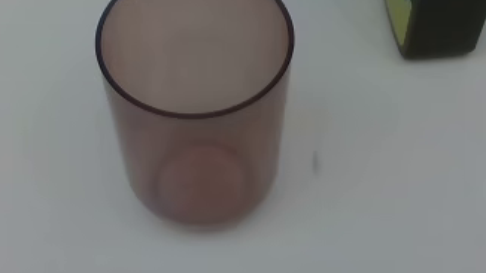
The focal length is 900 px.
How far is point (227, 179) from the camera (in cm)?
35.6
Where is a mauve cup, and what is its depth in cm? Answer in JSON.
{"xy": [194, 38], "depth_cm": 36.2}
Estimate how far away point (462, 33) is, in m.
0.42
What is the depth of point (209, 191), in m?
0.36
